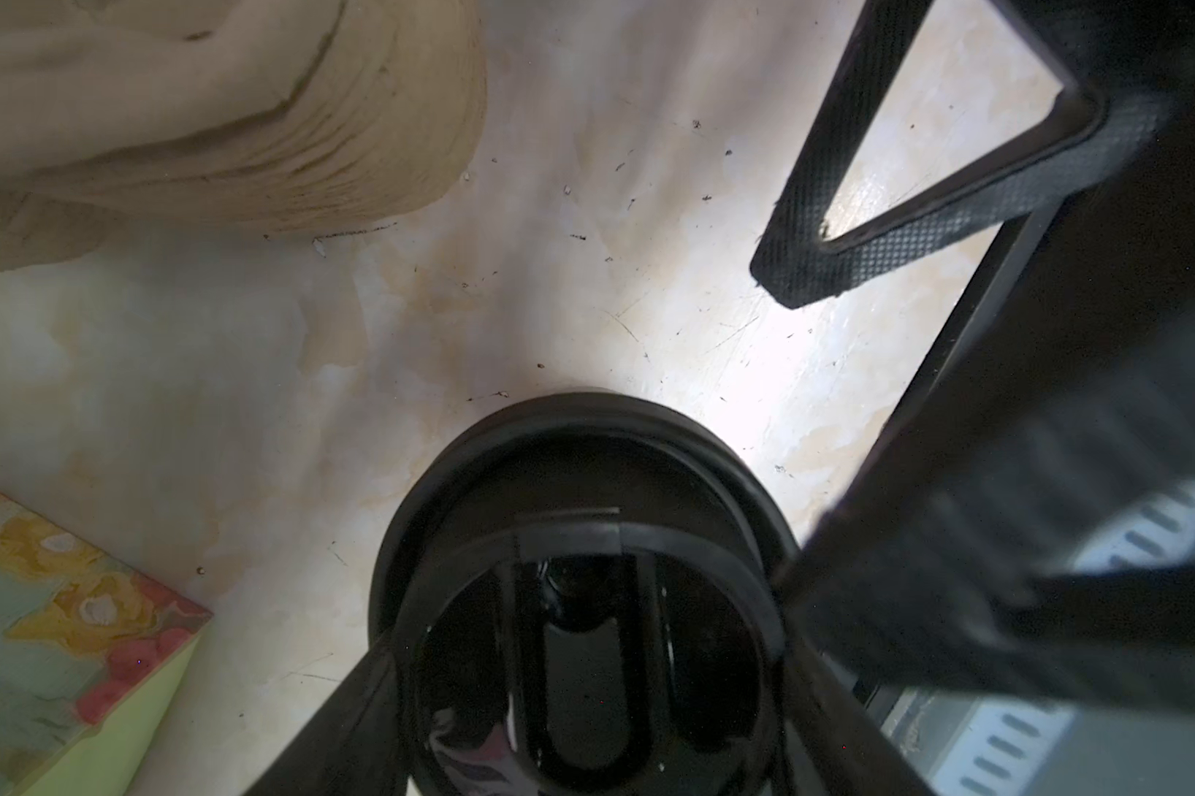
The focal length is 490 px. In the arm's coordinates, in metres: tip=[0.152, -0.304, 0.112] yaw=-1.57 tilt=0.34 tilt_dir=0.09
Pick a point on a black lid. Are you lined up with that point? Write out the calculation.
Black lid: at (577, 491)
Spot straight below the gripper: (576, 661)
Offset right in the image ≈ 0.001 m
Offset up in the image ≈ 0.036 m
Image right, in the arm's axes = (cos(yaw), sin(yaw)) = (cos(-1.57), sin(-1.57)) = (0.001, -1.000)
Image up, in the arm's axes = (-sin(yaw), cos(yaw)) = (1.000, 0.001)
Move = offset right · image right + offset up · image up = 0.001 · (0.001, -1.000) + 0.036 · (1.000, 0.001) = (0.036, -0.001) m
Goal = tip + move = (0.152, -0.304) + (0.036, -0.001) = (0.188, -0.305) m
Length of the move = √(0.036² + (-0.001)²) = 0.036 m
Lined up (within 0.02 m)? 0.036 ≥ 0.02, so no
